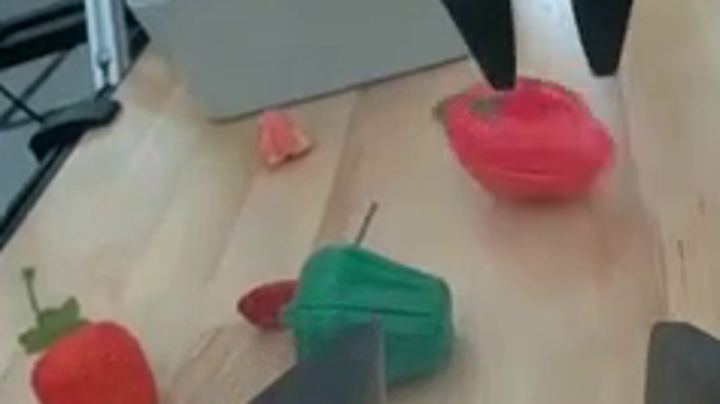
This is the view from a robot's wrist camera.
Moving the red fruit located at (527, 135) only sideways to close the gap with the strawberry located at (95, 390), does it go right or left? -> left
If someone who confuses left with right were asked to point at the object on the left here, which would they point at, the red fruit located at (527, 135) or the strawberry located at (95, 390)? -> the red fruit
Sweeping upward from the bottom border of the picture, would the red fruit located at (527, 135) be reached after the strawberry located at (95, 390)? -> yes
